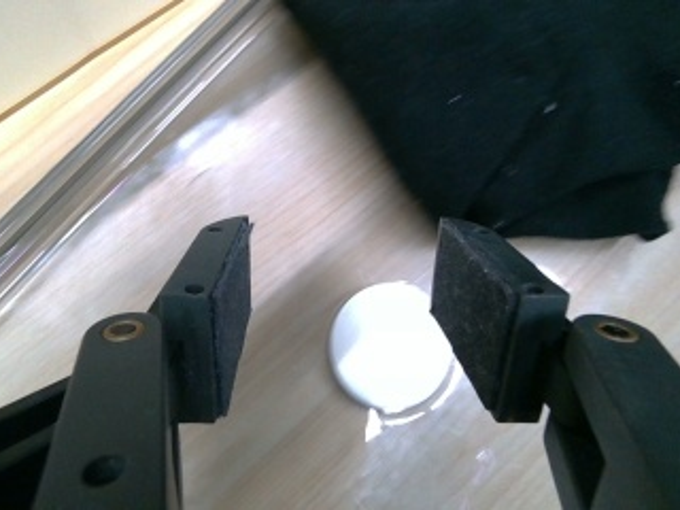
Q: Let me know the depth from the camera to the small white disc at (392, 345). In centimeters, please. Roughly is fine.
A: Looks like 13 cm.
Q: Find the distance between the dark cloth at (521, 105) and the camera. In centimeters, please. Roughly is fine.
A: Around 14 cm.
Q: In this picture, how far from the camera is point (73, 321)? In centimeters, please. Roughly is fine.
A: That's 12 cm.
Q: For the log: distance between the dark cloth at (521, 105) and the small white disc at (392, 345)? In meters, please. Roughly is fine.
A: About 0.08 m.
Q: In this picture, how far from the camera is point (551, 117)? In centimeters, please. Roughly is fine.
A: It's 15 cm away.
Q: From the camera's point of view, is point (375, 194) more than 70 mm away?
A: Yes.
